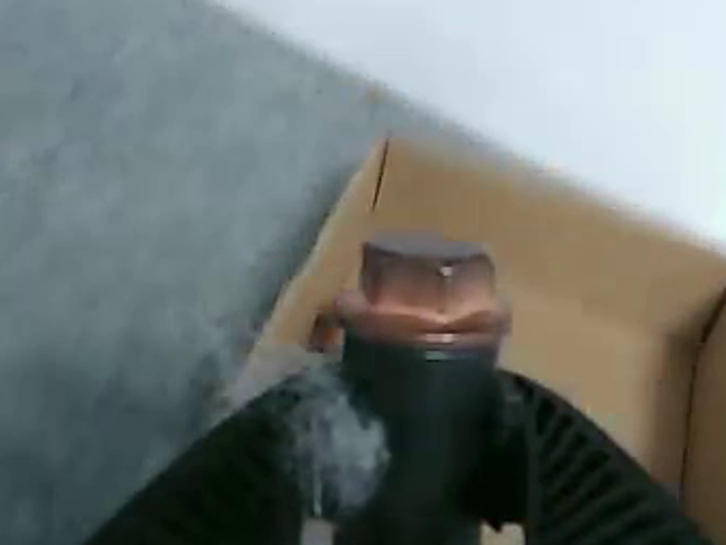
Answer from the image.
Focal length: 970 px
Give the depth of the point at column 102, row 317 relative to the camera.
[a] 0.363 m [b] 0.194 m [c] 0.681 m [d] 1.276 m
a
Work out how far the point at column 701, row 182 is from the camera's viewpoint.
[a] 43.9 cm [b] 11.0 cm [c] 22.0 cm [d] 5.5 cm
a
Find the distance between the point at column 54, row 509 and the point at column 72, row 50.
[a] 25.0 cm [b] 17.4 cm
a
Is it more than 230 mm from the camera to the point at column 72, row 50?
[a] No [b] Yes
b
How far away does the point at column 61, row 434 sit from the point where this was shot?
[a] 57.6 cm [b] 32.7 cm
b
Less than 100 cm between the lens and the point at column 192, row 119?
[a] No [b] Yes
b
